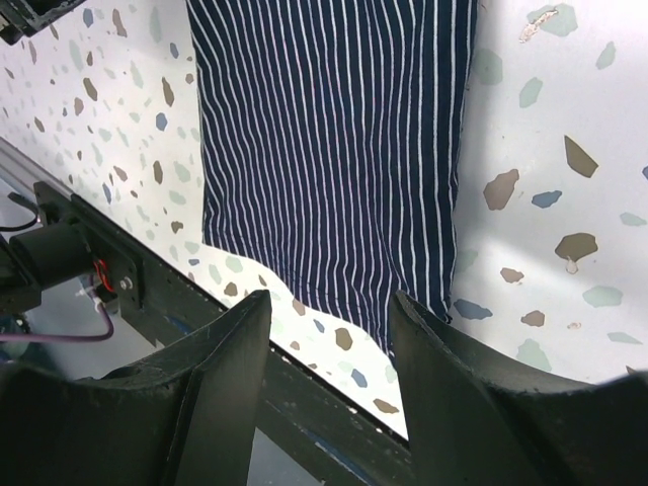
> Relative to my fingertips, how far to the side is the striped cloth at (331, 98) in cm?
0.1 right
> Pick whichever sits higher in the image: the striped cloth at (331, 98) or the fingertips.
the striped cloth at (331, 98)
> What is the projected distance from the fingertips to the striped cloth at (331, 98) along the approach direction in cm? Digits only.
10.9
